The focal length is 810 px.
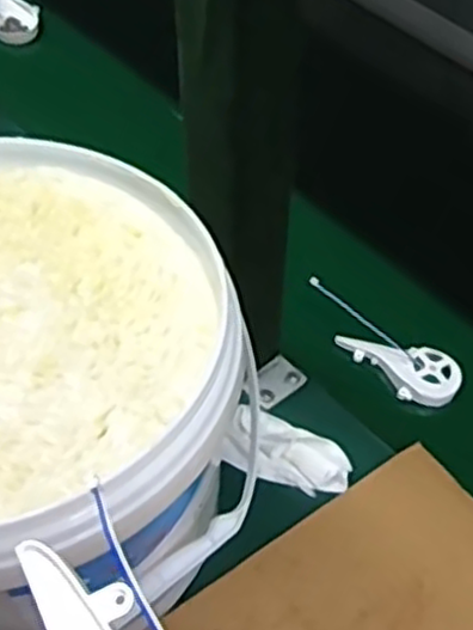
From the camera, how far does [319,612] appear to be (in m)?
0.453

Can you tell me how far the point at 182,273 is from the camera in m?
0.410

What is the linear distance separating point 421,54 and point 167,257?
27.99 inches

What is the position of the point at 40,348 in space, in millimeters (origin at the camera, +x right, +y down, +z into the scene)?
(-86, 16, 372)

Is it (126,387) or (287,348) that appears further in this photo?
(287,348)

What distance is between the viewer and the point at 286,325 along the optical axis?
0.611 m

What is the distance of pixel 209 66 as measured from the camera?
1.335 feet

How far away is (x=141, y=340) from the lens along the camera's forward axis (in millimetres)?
388

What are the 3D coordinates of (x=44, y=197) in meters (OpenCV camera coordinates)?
(-0.097, -0.058, 0.442)

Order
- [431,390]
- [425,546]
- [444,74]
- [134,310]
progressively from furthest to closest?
1. [444,74]
2. [431,390]
3. [425,546]
4. [134,310]

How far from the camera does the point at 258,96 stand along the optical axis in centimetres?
42.6

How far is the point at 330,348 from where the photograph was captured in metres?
0.606

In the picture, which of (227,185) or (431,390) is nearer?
(227,185)

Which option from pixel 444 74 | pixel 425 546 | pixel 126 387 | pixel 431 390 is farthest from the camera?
pixel 444 74

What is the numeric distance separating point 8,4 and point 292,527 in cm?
65.7

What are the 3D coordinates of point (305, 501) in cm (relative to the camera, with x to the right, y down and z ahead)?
(4.4, 12.0, 51.0)

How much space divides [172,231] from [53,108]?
51.9 cm

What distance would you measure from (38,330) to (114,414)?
0.054 m

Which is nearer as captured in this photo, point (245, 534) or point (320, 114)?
point (245, 534)

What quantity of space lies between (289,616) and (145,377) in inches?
7.07

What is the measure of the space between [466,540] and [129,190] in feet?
0.939

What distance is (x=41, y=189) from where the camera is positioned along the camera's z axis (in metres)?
0.445

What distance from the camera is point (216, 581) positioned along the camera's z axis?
47.2 cm
